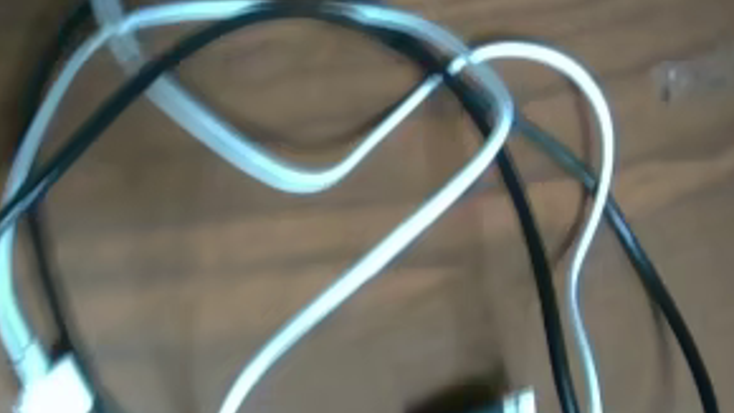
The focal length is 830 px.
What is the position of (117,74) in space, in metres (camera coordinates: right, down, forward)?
(-0.064, -0.034, 0.204)

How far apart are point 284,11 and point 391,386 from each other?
11.0 cm

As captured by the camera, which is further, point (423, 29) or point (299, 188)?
point (423, 29)

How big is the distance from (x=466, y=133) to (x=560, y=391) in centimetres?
8.5

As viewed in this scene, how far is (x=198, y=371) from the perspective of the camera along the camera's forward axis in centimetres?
20.9

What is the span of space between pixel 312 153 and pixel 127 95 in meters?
0.06

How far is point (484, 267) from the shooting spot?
0.859 feet

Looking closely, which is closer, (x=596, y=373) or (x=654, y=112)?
(x=596, y=373)

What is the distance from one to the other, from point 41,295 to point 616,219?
189mm

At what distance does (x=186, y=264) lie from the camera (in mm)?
210

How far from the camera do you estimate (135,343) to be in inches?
7.90

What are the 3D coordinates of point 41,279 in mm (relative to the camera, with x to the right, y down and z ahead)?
(-78, 18, 189)

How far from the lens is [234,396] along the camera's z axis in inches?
8.42

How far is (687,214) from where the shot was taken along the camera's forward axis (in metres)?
0.31

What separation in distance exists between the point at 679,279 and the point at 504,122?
0.09 m

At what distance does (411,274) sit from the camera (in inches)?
9.73

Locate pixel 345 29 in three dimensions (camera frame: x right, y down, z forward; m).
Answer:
(-0.007, -0.052, 0.243)

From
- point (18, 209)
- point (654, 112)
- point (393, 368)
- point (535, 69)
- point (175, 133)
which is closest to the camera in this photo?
point (18, 209)

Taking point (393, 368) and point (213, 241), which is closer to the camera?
point (213, 241)

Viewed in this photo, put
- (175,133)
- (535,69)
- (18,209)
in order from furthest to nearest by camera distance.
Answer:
1. (535,69)
2. (175,133)
3. (18,209)

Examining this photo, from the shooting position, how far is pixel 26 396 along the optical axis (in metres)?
0.18

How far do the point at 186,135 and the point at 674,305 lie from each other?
179mm

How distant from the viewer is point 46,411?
7.23 inches
